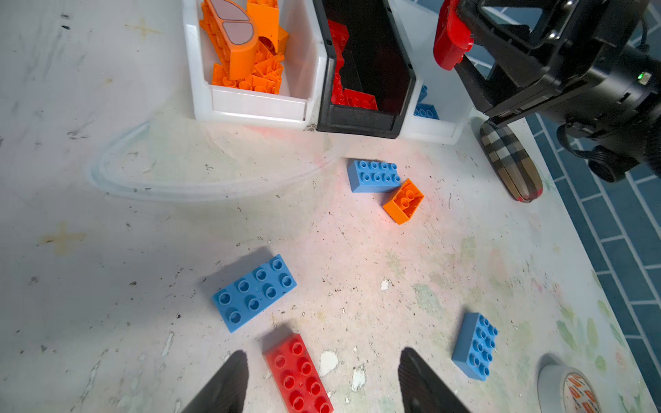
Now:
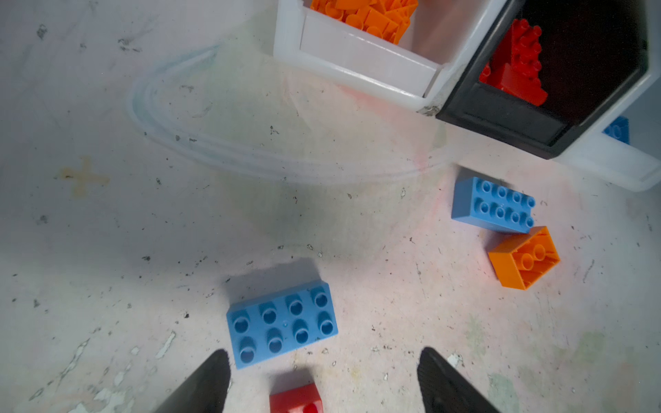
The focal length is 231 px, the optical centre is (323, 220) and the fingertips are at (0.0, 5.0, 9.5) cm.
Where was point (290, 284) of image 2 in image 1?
[253, 267]
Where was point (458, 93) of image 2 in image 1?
[323, 113]
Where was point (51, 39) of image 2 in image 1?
[8, 144]
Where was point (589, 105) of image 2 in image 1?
[400, 102]
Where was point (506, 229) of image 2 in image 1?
[386, 187]
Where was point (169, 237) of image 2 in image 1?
[147, 263]
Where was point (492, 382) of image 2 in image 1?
[416, 290]
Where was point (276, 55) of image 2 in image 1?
[197, 117]
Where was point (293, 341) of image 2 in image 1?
[266, 299]
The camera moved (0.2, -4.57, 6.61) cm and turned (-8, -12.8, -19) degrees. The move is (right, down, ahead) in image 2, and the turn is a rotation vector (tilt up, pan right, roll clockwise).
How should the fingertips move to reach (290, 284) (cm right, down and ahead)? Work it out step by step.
Same point in image 1: (253, 267)
Lens distortion: small
With the camera's turn undone = (253, 267) rotated by (8, 12.8, 19) degrees = (301, 218)
Disparity in y = 218 - 284 = -66 px
Pixels from centre = 218 - 220 = -2 px
Depth = (focal length · move down - pixels from centre · move ahead) / disparity = (231 · (-4.57) - (-2) · 6.61) / (-66) = (-1055.67 - (-13.22)) / (-66) = -1042.45 / (-66) = 15.8 cm
Right of the camera ≈ -2.3 cm
Down from the camera ≈ 4.1 cm
From the fingertips = (right, down, depth) - fingertips = (-2.3, 4.1, 15.8) - (0.0, 5.0, 9.5) = (-2.3, -0.9, 6.3) cm
If I closed now, would that point be between the fingertips? no
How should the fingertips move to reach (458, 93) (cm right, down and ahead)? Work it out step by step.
Same point in image 1: (323, 113)
Lens distortion: small, but non-square pixels can throw off triangulation
Estimated depth ≈ 15.9 cm
Right of the camera ≈ 9.3 cm
Down from the camera ≈ -8.2 cm
From the fingertips = (right, down, depth) - fingertips = (9.3, -8.2, 15.9) - (0.0, 5.0, 9.5) = (9.3, -13.2, 6.4) cm
If I closed now, would that point be between the fingertips? no
